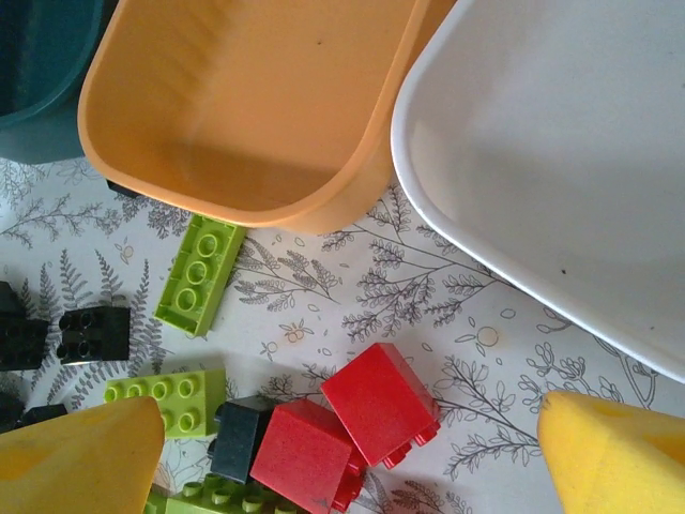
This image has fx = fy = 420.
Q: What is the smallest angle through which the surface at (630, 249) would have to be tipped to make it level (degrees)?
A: 1
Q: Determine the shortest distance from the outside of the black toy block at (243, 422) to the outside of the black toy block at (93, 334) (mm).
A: 87
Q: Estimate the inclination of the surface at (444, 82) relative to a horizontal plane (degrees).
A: 85
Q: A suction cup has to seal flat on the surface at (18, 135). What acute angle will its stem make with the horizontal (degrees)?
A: 13
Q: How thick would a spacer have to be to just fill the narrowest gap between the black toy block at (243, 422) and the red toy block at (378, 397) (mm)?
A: 29
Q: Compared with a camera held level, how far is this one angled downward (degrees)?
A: 68
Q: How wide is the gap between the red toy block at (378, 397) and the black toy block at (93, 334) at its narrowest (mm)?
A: 135
